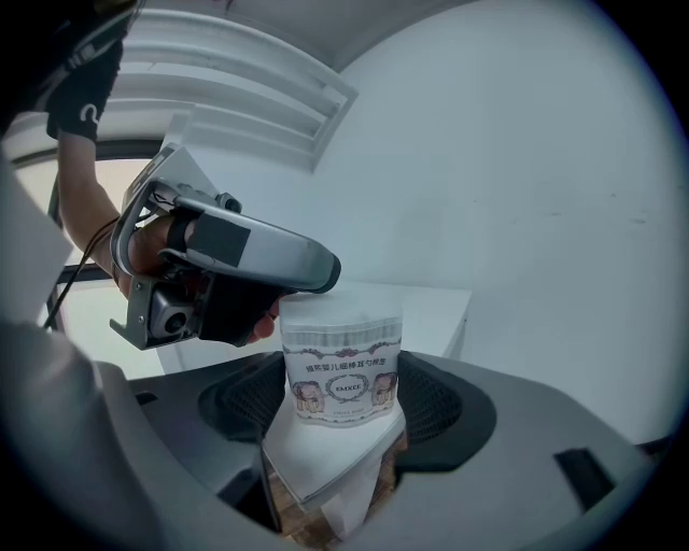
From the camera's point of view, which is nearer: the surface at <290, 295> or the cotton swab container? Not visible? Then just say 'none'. The cotton swab container.
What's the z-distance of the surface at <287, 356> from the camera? 58 mm.
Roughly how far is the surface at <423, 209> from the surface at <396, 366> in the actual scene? 672 mm.
